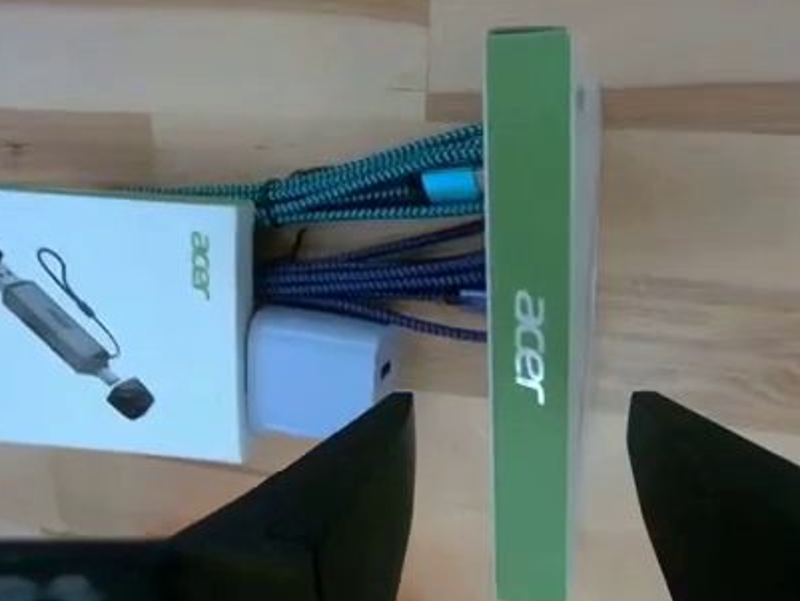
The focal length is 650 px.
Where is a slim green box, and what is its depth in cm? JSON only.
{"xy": [529, 304], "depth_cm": 12.6}
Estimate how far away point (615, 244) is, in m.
0.21
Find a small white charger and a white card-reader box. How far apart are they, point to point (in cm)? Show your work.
Small white charger: pixel (308, 372), depth ≈ 21.1 cm
White card-reader box: pixel (68, 324), depth ≈ 20.1 cm
Offset in the image plane ≈ 7.4 cm
Depth offset = 21.1 - 20.1 = 1.0 cm
Straight-line distance = √(offset in the image plane² + depth offset²) = √(7.4² + 1.0²) = 7.5 cm
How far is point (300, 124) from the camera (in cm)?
22.4
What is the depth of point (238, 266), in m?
0.20
